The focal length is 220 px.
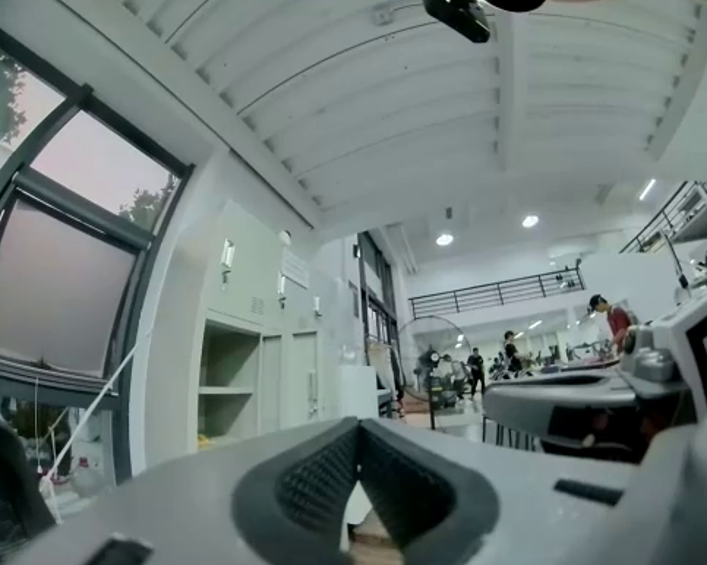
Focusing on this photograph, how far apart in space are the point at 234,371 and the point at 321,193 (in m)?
1.756

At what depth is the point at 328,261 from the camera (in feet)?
7.944

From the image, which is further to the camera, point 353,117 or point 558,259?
point 558,259

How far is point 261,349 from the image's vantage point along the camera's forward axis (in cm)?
77.8

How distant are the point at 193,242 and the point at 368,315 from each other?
3238mm

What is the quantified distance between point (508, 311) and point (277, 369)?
5.513 meters

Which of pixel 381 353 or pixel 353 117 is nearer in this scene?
pixel 353 117

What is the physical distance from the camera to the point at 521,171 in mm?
1526

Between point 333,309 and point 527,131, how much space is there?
1970 mm

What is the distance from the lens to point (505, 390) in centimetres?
11.4

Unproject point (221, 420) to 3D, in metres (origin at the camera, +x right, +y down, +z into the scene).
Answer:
(-0.571, 0.573, 0.757)

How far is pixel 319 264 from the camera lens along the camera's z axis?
7.300 ft

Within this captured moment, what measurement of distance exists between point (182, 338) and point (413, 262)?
5.782 metres

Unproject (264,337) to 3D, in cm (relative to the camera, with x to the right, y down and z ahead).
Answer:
(-34.7, 20.7, 80.6)

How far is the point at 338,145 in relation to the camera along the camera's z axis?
1.626 metres

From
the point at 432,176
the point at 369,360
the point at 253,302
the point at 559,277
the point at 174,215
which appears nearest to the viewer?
the point at 253,302

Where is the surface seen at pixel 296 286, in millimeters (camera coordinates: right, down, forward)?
(-280, 15, 1071)

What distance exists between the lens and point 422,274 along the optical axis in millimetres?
5962

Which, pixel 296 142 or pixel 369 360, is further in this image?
pixel 369 360

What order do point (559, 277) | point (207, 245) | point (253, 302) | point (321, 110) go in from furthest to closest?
1. point (559, 277)
2. point (321, 110)
3. point (253, 302)
4. point (207, 245)

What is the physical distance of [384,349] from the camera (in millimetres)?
2890

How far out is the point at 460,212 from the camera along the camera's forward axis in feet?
15.106

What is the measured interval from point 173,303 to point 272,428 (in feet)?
1.896
